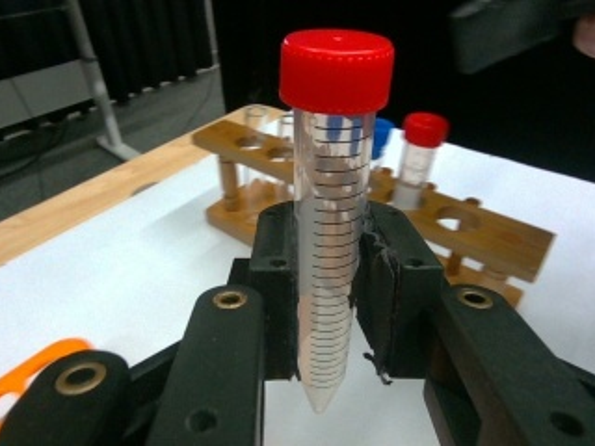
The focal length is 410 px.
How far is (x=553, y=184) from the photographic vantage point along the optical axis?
1.289ft

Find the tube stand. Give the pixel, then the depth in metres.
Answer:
[463, 231], 0.211 metres

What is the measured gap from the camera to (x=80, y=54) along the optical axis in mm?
1486

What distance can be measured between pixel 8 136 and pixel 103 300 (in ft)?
6.600

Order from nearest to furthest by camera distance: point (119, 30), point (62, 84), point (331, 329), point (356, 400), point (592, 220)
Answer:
point (331, 329) < point (356, 400) < point (592, 220) < point (62, 84) < point (119, 30)

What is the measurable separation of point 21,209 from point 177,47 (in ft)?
4.377

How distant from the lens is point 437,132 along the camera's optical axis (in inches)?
8.00

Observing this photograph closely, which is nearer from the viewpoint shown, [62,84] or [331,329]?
[331,329]

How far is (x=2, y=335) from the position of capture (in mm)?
262

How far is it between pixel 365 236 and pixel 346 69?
37 mm

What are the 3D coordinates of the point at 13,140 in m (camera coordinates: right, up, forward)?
(-1.323, 0.387, 1.848)

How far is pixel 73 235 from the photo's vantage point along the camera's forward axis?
1.126 ft

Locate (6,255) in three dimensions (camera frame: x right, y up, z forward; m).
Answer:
(-0.260, -0.029, 0.354)

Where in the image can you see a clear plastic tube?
[328, 251]

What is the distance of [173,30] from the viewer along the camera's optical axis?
2.248 m

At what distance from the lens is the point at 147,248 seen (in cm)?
33.0

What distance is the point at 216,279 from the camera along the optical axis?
30.0cm

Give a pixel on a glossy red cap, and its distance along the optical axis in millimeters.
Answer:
[337,71], 62 millimeters

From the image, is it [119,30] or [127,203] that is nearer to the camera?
[127,203]

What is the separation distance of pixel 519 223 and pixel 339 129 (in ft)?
0.594
